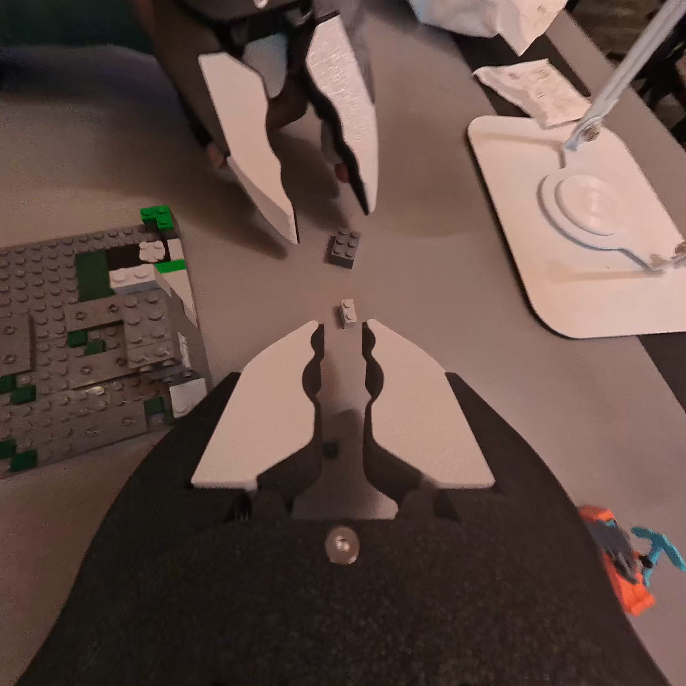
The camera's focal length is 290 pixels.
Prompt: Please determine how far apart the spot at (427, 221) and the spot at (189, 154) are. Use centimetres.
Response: 18.7 cm.

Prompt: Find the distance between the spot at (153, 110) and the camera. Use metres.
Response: 0.228 m.

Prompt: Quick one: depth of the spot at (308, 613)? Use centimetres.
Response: 4.2 cm.

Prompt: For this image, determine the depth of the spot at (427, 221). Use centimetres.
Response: 22.4 cm.

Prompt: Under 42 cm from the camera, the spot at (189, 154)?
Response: Yes.

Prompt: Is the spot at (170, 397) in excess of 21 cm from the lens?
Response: No.

